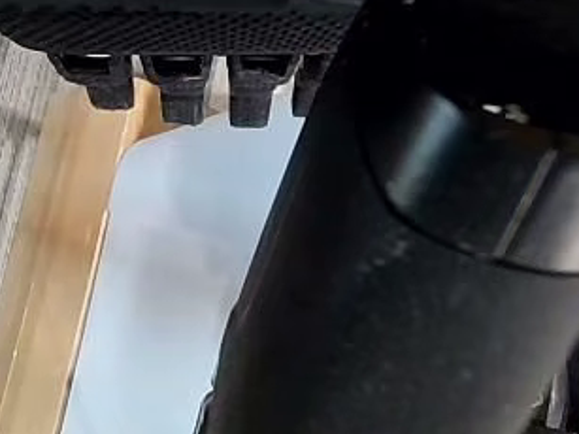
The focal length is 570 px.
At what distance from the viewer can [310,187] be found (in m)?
0.061

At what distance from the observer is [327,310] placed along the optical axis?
6.2 centimetres

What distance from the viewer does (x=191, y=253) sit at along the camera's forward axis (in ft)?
1.276

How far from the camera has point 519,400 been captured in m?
0.066

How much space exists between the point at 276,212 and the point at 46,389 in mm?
519

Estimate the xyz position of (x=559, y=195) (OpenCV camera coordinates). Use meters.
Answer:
(0.024, -0.002, 0.054)

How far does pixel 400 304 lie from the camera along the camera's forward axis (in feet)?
0.194

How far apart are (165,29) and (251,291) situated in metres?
0.049

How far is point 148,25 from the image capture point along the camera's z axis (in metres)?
0.091

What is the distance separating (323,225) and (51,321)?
0.524m

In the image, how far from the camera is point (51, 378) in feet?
1.669

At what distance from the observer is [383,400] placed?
0.065 metres

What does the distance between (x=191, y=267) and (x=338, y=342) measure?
0.333 m

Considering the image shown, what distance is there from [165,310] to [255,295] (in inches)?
13.69

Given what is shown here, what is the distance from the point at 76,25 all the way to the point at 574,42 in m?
0.071

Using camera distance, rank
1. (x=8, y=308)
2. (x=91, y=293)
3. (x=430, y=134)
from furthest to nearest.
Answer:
1. (x=8, y=308)
2. (x=91, y=293)
3. (x=430, y=134)

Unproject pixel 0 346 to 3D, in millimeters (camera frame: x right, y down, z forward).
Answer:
(-290, 131, 570)

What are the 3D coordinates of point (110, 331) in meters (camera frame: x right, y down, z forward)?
(-0.140, 0.090, 0.451)

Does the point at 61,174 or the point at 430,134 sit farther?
the point at 61,174

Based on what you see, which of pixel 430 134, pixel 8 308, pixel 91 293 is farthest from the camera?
pixel 8 308

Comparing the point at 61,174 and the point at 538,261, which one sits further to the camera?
the point at 61,174

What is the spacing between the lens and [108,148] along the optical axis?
1.678 ft
